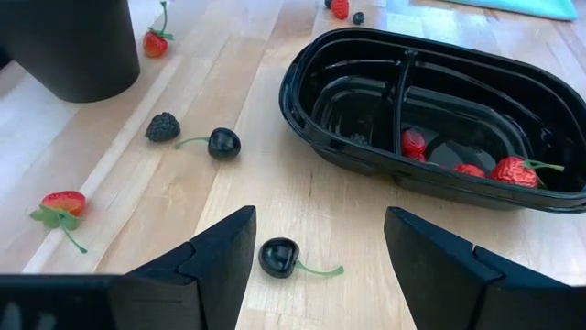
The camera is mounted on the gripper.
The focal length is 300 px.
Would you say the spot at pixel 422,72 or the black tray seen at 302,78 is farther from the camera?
spot at pixel 422,72
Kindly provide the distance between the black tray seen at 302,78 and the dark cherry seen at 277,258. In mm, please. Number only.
144
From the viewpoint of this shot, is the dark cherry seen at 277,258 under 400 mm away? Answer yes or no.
Yes.
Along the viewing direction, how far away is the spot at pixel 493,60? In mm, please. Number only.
259
